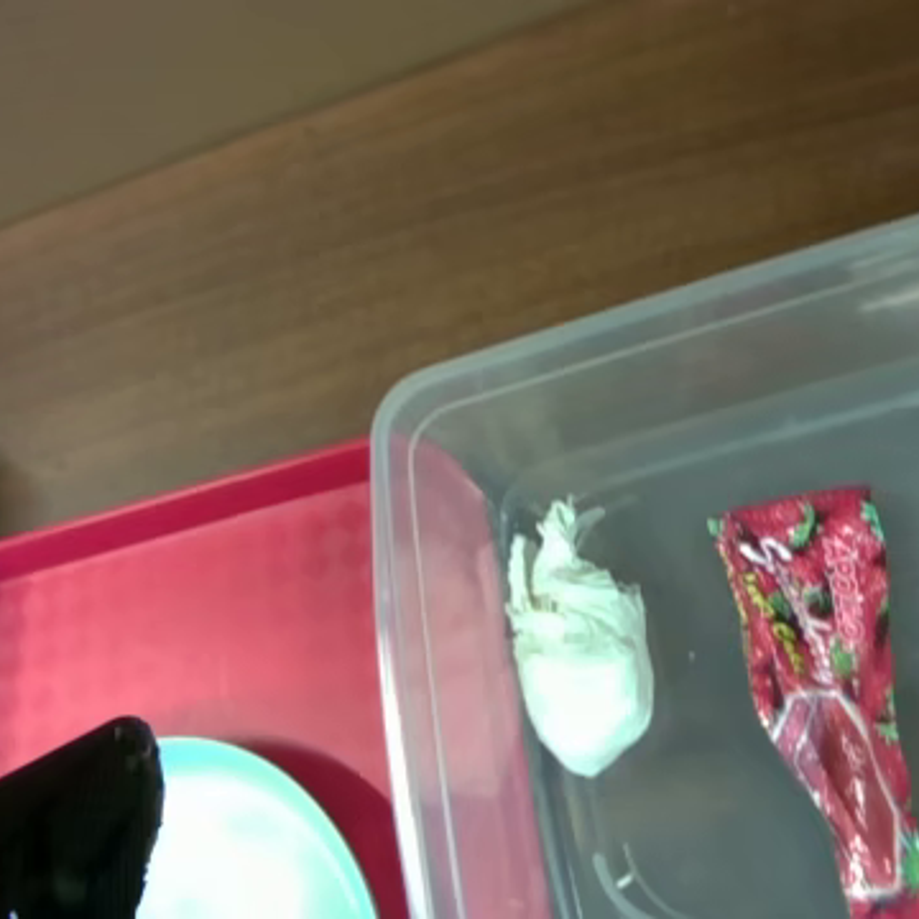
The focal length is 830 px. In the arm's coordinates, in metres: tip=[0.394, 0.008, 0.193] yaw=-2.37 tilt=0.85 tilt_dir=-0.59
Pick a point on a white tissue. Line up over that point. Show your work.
White tissue: at (573, 611)
Where the gripper would land: (696, 788)
Offset right in the image ≈ -0.035 m
Offset up in the image ≈ 0.055 m
Image right, in the arm's axes = (cos(yaw), sin(yaw)) = (cos(-2.37), sin(-2.37)) = (-0.717, -0.697)
Image up, in the arm's axes = (-sin(yaw), cos(yaw)) = (0.697, -0.717)
Move = offset right * image right + offset up * image up = -0.035 * (-0.717, -0.697) + 0.055 * (0.697, -0.717) = (0.063, -0.015) m
Goal = tip + move = (0.394, 0.008) + (0.063, -0.015) = (0.457, -0.007) m
Length of the move = sqrt(0.063^2 + (-0.015)^2) = 0.065 m
Lined up to begin with (within 0.02 m)? 0.065 >= 0.02, so no
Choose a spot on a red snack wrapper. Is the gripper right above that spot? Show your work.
Red snack wrapper: at (800, 545)
Where the gripper would land: (696, 788)
Offset right in the image ≈ 0.041 m
Offset up in the image ≈ 0.078 m
Image right, in the arm's axes = (cos(yaw), sin(yaw)) = (cos(-2.37), sin(-2.37)) = (-0.717, -0.697)
Image up, in the arm's axes = (-sin(yaw), cos(yaw)) = (0.697, -0.717)
Move = offset right * image right + offset up * image up = 0.041 * (-0.717, -0.697) + 0.078 * (0.697, -0.717) = (0.025, -0.085) m
Goal = tip + move = (0.394, 0.008) + (0.025, -0.085) = (0.419, -0.077) m
Length of the move = sqrt(0.025^2 + (-0.085)^2) = 0.089 m
Lined up (within 0.02 m)? 0.089 >= 0.02, so no
